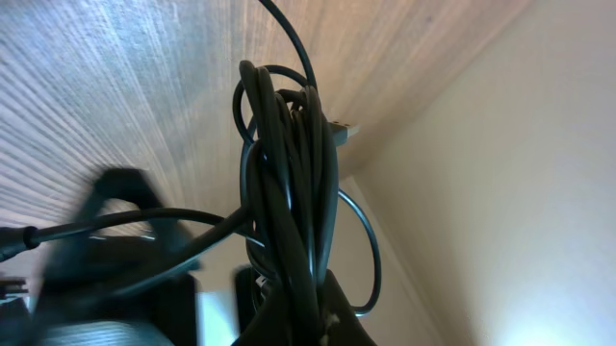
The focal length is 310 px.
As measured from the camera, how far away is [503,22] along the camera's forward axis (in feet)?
1.385

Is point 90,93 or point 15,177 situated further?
point 15,177

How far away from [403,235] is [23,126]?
86.6 centimetres

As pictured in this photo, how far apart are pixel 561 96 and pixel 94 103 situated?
0.530 m

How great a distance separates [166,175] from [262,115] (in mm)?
303

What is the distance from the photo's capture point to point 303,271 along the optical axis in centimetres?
7.3

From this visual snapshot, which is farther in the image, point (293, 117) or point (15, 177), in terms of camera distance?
point (15, 177)

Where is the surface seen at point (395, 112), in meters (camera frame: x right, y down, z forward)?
(0.158, -0.112, 0.573)

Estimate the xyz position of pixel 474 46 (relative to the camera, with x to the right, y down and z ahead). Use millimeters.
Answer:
(241, -186, 451)

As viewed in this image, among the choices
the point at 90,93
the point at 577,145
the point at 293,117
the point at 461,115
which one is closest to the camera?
the point at 293,117

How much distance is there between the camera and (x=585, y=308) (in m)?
0.501

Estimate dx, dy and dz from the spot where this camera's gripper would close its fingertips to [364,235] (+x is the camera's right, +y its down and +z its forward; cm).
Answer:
(17.4, 16.0, 88.1)

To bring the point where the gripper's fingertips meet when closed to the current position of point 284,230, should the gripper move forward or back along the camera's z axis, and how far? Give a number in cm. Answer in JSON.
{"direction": "back", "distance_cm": 1.8}

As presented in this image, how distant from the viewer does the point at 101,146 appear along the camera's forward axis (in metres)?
0.248

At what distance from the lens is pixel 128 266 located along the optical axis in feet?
0.473

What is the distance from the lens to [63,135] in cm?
21.5

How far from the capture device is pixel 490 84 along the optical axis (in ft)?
1.638

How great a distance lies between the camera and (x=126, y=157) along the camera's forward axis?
27.9 centimetres

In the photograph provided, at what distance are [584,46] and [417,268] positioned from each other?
0.689 meters

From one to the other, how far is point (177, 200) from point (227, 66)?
10.61 inches

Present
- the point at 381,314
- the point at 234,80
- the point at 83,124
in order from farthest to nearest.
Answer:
the point at 381,314
the point at 234,80
the point at 83,124

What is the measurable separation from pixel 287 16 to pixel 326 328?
0.210m

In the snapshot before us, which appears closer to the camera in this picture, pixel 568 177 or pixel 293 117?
pixel 293 117

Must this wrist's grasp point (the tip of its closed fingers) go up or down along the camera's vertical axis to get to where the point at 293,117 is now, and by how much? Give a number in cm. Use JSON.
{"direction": "up", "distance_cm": 5.1}

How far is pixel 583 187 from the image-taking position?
43.6 centimetres

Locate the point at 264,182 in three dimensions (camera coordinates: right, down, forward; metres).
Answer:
(-0.012, 0.002, 0.082)

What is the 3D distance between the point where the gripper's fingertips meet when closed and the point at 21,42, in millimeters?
173
